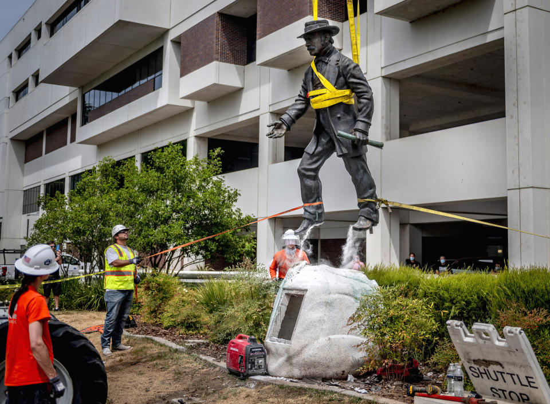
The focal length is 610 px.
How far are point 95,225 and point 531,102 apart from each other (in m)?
12.5

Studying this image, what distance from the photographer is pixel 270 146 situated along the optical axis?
2169cm

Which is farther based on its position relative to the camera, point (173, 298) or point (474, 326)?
point (173, 298)

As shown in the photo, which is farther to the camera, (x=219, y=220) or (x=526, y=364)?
(x=219, y=220)

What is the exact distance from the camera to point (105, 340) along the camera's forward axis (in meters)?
9.84

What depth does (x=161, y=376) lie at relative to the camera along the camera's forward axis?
840 centimetres

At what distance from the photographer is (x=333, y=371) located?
742 centimetres

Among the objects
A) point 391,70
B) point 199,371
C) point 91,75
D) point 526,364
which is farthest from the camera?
point 91,75

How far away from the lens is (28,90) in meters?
45.2

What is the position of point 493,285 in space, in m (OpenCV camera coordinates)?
(2.67, 1.02, 7.43)

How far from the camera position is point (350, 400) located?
6406 mm

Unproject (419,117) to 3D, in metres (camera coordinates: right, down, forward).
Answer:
(5.94, -3.48, 24.95)

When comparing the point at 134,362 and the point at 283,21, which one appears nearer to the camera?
the point at 134,362

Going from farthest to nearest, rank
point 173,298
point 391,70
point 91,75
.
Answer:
point 91,75 → point 391,70 → point 173,298

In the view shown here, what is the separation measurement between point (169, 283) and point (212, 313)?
2.36 m

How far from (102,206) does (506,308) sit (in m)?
13.5

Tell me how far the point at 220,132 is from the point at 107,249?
50.1 feet

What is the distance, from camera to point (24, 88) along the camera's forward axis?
154 ft

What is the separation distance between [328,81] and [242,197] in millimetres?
14658

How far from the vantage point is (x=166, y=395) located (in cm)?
749

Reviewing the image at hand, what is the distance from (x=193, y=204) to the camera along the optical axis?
682 inches

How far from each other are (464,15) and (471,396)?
11515 mm

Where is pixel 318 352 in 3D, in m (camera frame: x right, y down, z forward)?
(0.53, 1.83, 7.40)
